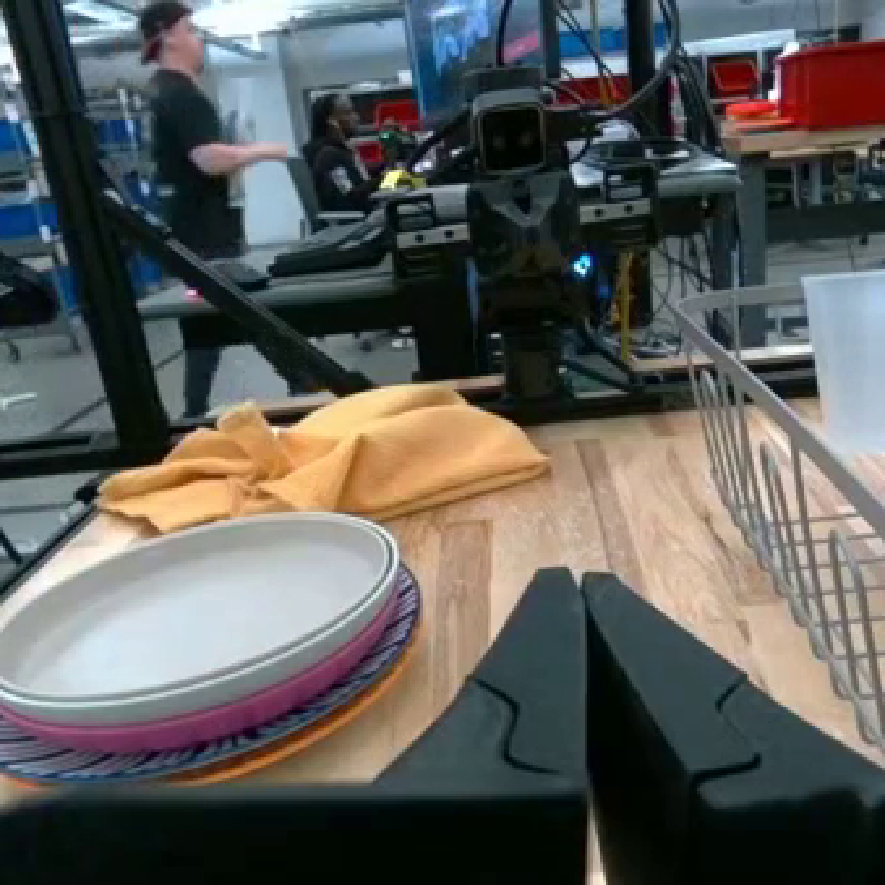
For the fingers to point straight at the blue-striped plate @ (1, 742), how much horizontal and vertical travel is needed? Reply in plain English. 22.4 centimetres left and 17.5 centimetres down to line up with the blue-striped plate.
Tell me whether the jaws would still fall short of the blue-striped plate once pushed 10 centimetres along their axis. Yep
